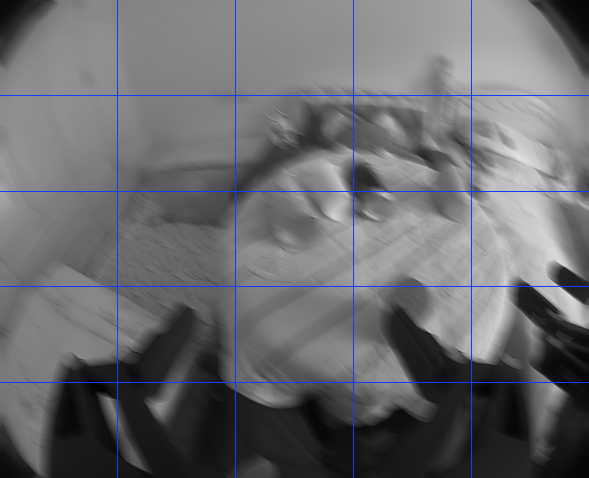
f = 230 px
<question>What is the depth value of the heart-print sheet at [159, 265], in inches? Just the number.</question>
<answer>35.5</answer>
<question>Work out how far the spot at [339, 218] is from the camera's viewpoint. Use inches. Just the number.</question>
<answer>14.9</answer>
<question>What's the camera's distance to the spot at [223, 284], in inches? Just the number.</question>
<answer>12.9</answer>
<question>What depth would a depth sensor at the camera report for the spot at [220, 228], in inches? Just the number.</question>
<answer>40.4</answer>
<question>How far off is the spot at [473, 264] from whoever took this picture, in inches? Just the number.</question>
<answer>10.9</answer>
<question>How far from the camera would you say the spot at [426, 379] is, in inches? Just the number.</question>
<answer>2.5</answer>
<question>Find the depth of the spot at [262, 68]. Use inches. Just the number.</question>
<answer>41.1</answer>
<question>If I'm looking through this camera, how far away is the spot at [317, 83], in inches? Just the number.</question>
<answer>41.2</answer>
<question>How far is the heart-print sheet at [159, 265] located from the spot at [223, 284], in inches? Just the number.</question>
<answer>29.7</answer>
